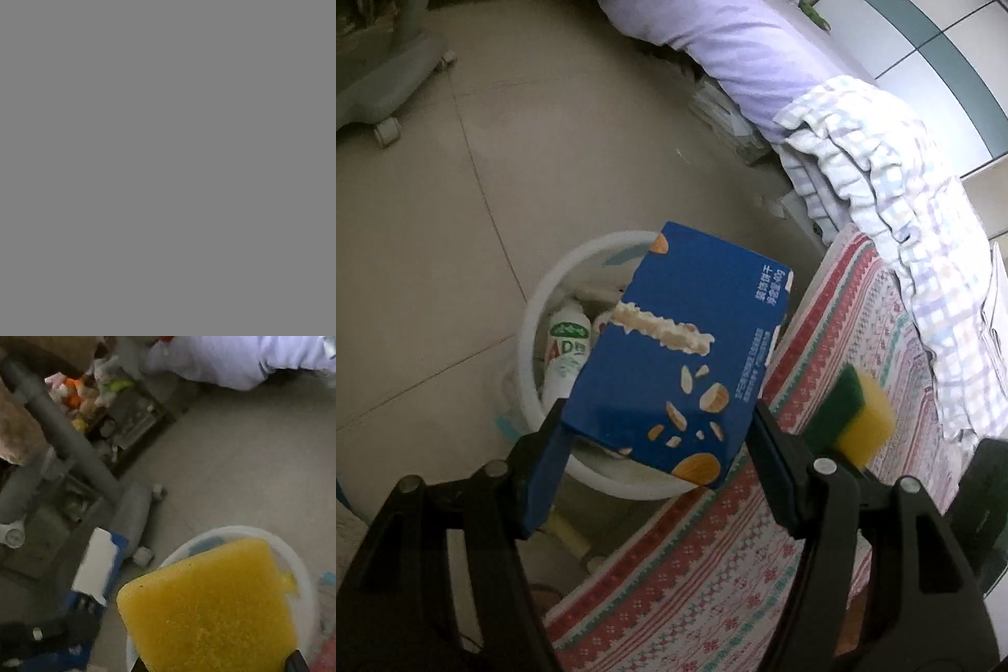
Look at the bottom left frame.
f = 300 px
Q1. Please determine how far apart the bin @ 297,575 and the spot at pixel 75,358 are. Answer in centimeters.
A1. Close to 88.4 centimetres.

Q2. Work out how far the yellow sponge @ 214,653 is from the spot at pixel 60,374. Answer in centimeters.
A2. Estimated: 162.8 centimetres.

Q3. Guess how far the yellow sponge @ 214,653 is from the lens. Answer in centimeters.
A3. Close to 8.8 centimetres.

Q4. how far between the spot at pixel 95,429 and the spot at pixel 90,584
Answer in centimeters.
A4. Somewhere around 157.0 centimetres.

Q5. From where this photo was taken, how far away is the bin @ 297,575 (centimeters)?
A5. I'd estimate 19.3 centimetres.

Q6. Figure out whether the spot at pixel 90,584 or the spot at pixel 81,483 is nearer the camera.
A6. It's the spot at pixel 90,584.

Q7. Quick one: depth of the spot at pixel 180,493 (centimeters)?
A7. The spot at pixel 180,493 sits about 104.5 centimetres away.

